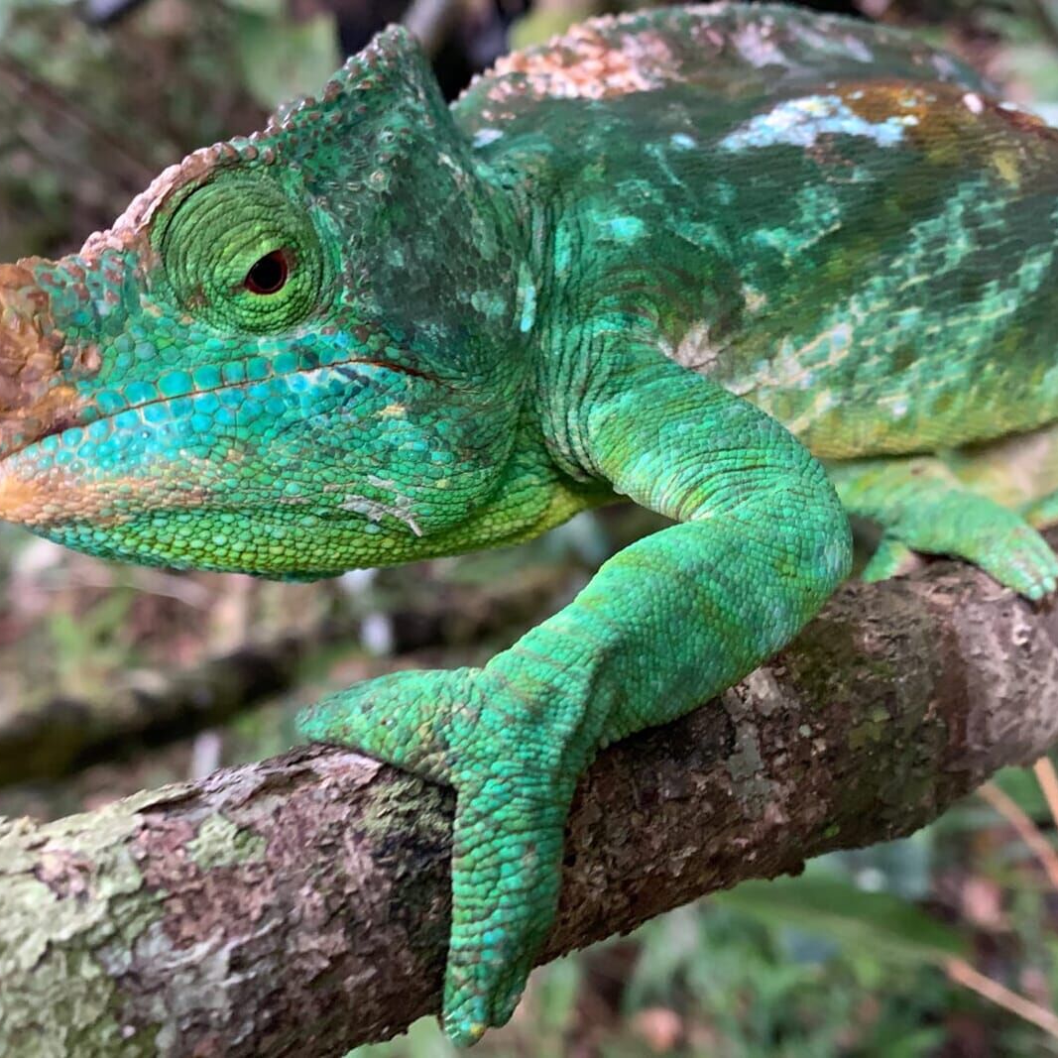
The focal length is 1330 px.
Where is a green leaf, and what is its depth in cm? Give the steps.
Pixel: (848, 917)
Edge pixels: (724, 892), (963, 947)
Span in pixels = sqrt((963 - 724)^2 + (947 - 892)^2) = 245 px
Real span: about 6.0 cm
Distance = focal length * real span / span in pixels = 1330 * 6.0 / 245 = 32.6 cm
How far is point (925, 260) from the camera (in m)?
0.267
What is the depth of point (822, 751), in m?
0.196
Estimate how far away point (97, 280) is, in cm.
20.0
